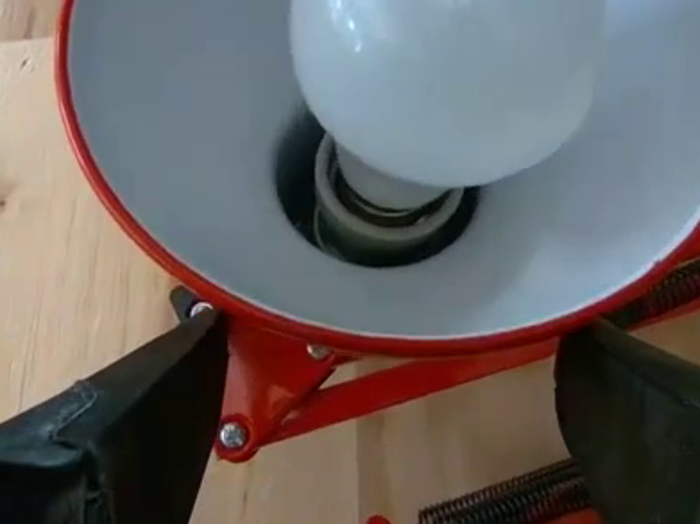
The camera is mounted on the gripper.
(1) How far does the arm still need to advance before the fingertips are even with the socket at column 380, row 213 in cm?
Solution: 3.4 centimetres more.
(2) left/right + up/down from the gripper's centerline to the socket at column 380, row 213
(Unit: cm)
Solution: That's 0.1 centimetres left and 1.4 centimetres up.
